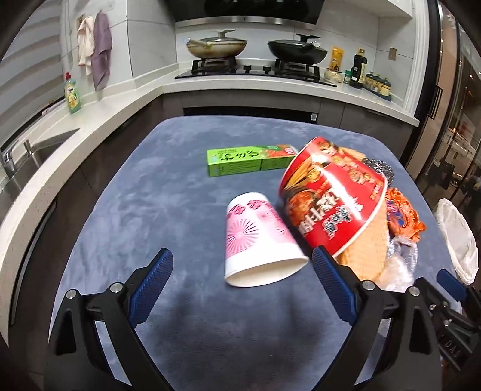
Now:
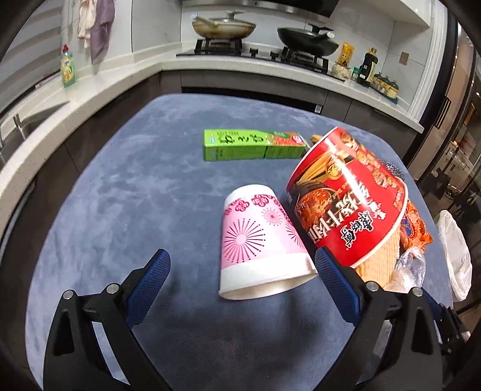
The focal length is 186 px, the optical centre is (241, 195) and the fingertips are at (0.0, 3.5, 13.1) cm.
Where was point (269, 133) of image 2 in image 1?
[263, 147]
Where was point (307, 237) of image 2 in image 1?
[297, 232]
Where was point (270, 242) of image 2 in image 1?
[263, 235]
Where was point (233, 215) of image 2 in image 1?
[233, 218]
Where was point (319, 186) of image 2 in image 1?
[302, 189]
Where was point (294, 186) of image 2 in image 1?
[284, 191]
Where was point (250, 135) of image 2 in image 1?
[246, 151]
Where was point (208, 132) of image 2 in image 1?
[210, 152]
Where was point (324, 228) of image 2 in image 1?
[310, 223]
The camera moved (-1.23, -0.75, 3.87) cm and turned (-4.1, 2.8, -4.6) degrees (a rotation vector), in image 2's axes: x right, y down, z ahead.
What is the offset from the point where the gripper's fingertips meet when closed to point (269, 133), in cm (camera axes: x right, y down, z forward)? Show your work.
Match in image 1: (263, 147)
Lens distortion: too large to triangulate
Depth by eye: about 26.6 cm
Right of the camera: about 4.3 cm
Down from the camera: about -9.4 cm
Offset = (right, down, depth) - fingertips = (4.3, -9.4, 26.6) - (0.0, 3.5, 13.1) = (4.3, -12.9, 13.5) cm
Would closing now pinch that exact spot? no
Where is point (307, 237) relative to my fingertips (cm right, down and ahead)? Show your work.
Match in image 1: (297, 232)
Lens distortion: too large to triangulate
Depth by eye: about 18.9 cm
Right of the camera: about 7.3 cm
Down from the camera: about 4.6 cm
Offset = (right, down, depth) - fingertips = (7.3, 4.6, 18.9) - (0.0, 3.5, 13.1) = (7.3, 1.1, 5.8) cm
Would closing now pinch that exact spot? no
